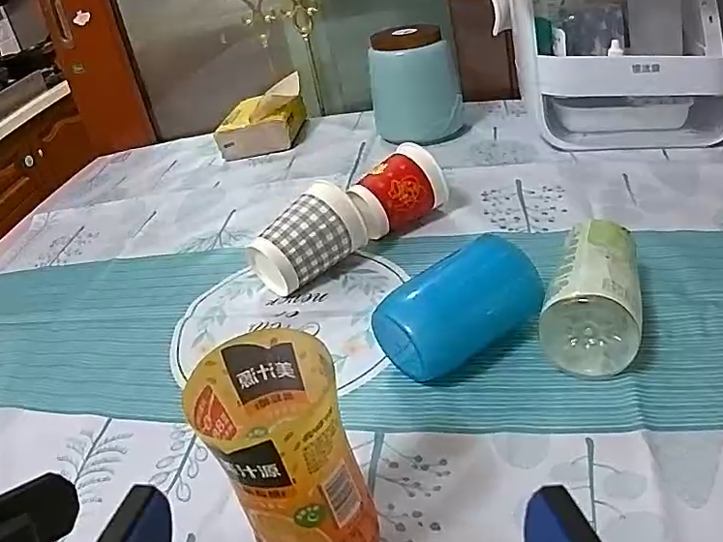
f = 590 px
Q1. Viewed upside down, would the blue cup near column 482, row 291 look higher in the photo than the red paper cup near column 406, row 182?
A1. yes

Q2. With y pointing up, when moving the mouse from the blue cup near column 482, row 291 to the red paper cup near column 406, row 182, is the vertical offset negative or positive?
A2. positive

